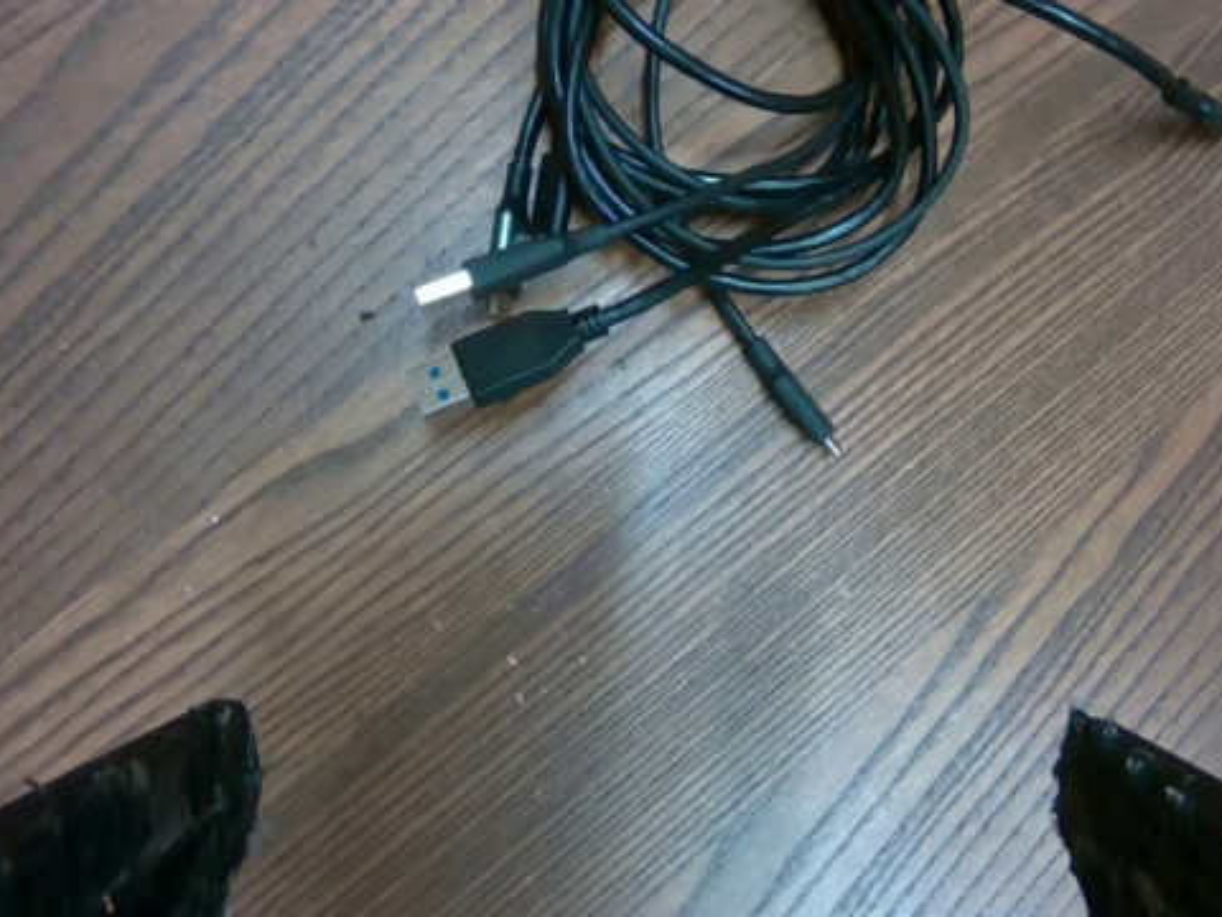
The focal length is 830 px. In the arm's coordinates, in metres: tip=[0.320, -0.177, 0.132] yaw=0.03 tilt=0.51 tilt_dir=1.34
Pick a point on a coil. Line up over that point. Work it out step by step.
Coil: pixel (744, 154)
Going straight down, the gripper lands at: (599, 593)
Offset right in the image: about 0.041 m
Offset up in the image: about 0.128 m
Image right, in the arm's axes = (cos(yaw), sin(yaw)) = (cos(0.03), sin(0.03)) = (1.000, 0.030)
Image up, in the arm's axes = (-sin(yaw), cos(yaw)) = (-0.030, 1.000)
Move = offset right * image right + offset up * image up = 0.041 * (1.000, 0.030) + 0.128 * (-0.030, 1.000) = (0.037, 0.129) m
Target = tip + move = (0.320, -0.177) + (0.037, 0.129) = (0.357, -0.048) m
Length of the move = sqrt(0.037^2 + 0.129^2) = 0.134 m
Lined up already (within 0.02 m)? 0.134 >= 0.02, so no
